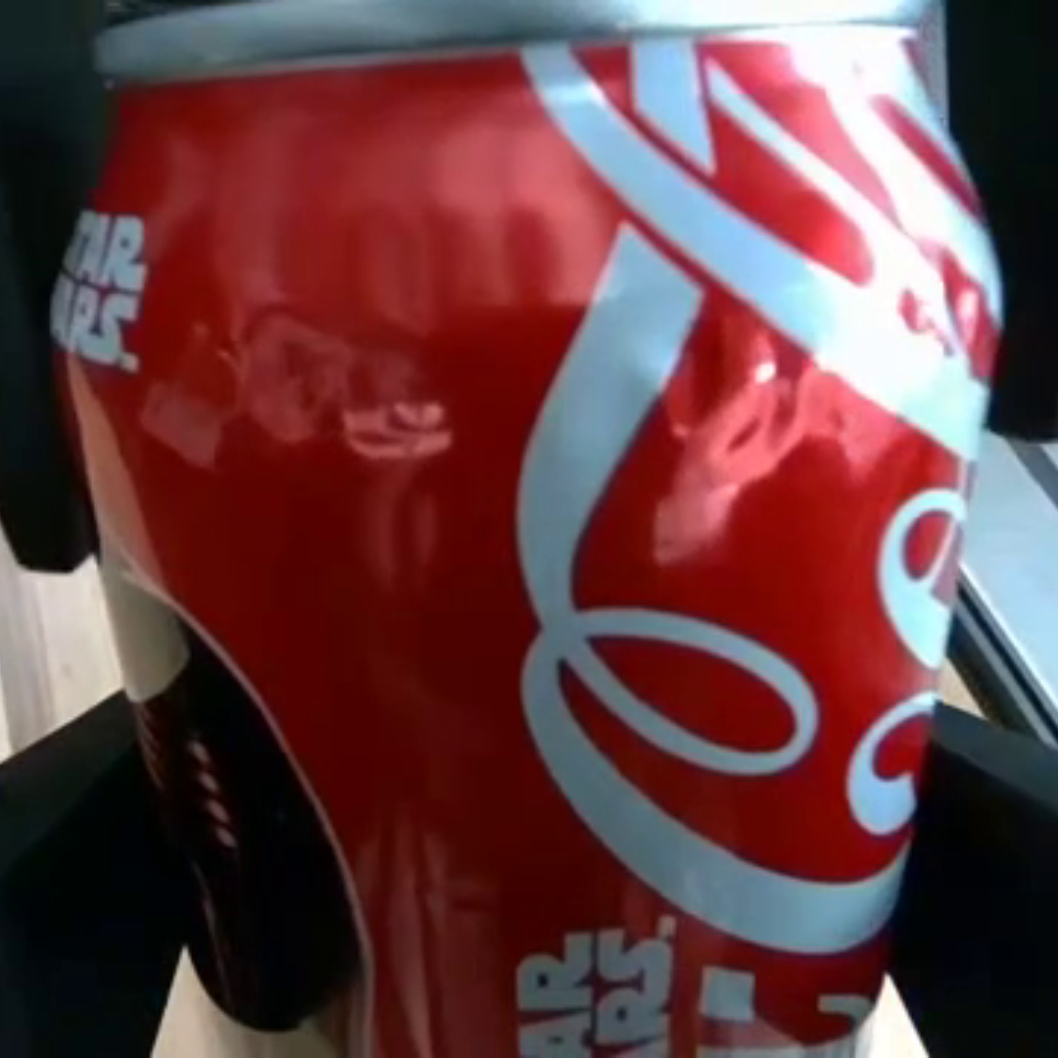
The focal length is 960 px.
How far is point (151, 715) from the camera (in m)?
0.071
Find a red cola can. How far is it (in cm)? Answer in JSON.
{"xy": [527, 295], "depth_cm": 5.4}
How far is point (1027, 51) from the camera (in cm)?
7.3
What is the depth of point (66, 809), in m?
0.068
